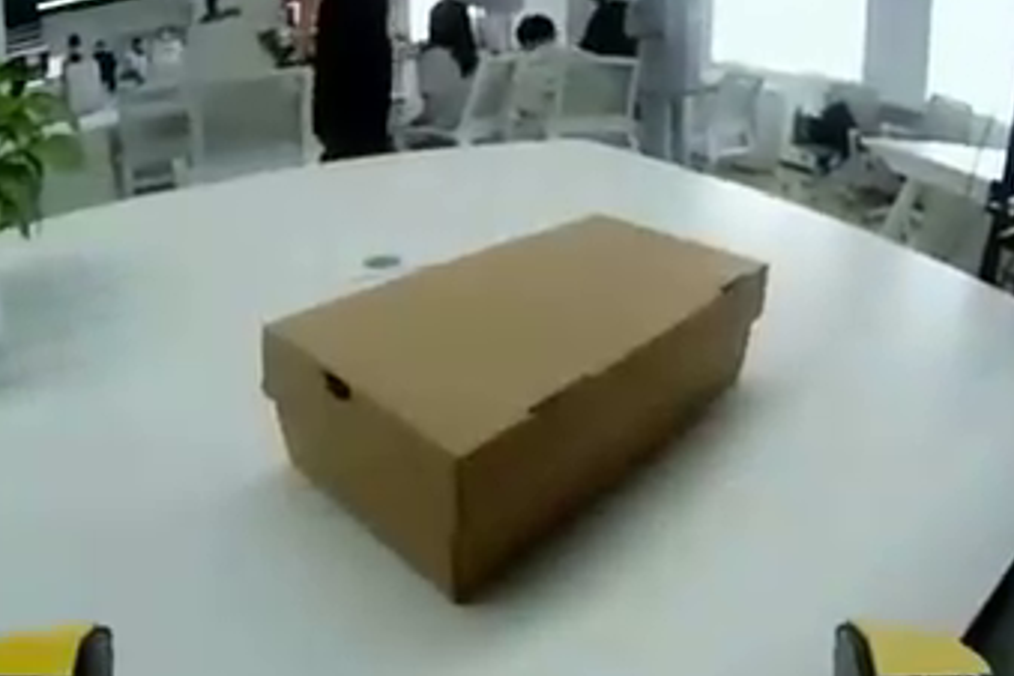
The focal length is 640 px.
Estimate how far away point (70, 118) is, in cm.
56.7
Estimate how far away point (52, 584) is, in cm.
27.2
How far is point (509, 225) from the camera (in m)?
0.77
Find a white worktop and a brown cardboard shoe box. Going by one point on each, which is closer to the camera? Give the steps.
White worktop: pixel (201, 656), depth ≈ 24.6 cm
Brown cardboard shoe box: pixel (515, 387), depth ≈ 27.7 cm
Depths: 24.6 < 27.7
Closer to the camera: white worktop
